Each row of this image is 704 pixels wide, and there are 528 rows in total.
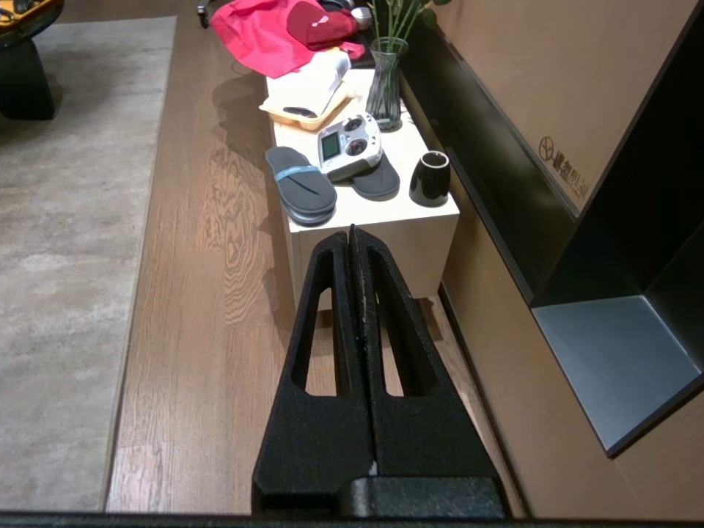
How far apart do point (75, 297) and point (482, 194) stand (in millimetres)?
1158

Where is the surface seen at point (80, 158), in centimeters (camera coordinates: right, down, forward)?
(-107.2, -41.8, 174.9)

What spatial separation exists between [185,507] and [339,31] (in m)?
1.446

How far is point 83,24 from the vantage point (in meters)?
2.562

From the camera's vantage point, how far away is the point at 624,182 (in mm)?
766

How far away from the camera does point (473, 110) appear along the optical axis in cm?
109.8

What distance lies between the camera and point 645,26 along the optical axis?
0.656 meters

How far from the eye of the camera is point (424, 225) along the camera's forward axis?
3.504 feet

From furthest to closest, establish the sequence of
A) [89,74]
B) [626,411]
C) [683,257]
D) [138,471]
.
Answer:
[89,74] → [138,471] → [683,257] → [626,411]

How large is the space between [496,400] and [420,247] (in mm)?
388

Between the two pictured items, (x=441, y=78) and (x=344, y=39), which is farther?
(x=344, y=39)

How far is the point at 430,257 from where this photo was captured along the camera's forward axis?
3.772ft

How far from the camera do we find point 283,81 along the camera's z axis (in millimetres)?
1395

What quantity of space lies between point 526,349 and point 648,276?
0.254 meters

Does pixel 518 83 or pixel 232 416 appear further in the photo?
pixel 232 416

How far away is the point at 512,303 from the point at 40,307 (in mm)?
1263

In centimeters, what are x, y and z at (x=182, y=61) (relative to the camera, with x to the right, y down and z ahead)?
(-86.9, -103.0, 230.6)

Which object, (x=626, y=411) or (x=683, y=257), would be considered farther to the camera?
(x=683, y=257)

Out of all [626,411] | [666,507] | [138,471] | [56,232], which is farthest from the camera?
[56,232]

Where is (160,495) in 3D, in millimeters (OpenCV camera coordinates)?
(-419, 504, 986)

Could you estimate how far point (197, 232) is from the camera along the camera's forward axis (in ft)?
4.985

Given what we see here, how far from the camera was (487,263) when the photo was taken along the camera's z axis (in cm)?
107.8

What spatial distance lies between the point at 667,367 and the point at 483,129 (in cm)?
57.7
